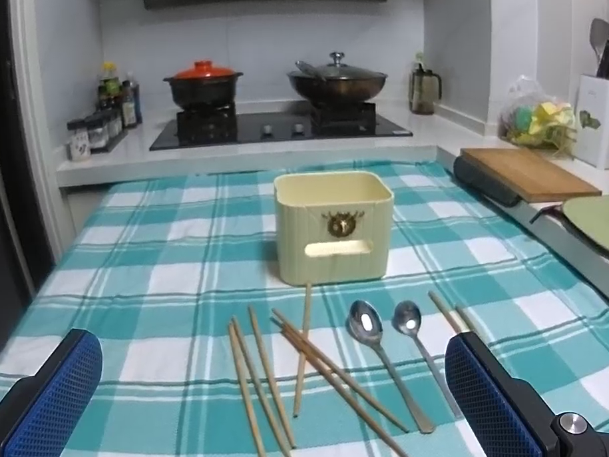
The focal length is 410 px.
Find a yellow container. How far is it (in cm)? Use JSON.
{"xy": [335, 219], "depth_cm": 53.9}
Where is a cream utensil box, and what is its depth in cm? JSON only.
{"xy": [605, 102], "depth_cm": 79.4}
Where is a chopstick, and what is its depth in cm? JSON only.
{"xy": [272, 385], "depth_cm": 40.8}
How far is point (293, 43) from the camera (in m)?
1.45
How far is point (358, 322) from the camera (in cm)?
47.3
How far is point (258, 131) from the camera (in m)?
1.21
